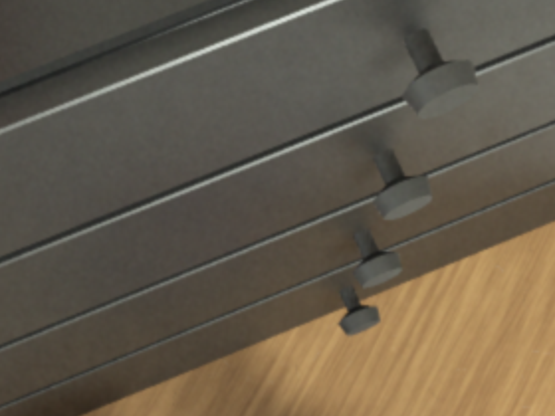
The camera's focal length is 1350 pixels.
> what is the distance from camera to pixel (244, 345) minus the distance to pixel (22, 26)
Measure in cm.
48.8
> pixel (318, 92) further than 27 cm from cam
Write 1 for yes and 0 for no.
1
> Can you estimate how far pixel (22, 26) is from pixel (482, 24) in cm?
18.5
> What's the distance to pixel (177, 193) from the camera position in cm?
55.7
> Is pixel (234, 250) in front of pixel (482, 24), as seen from the camera? Write 1 for yes and 0 for no.
0
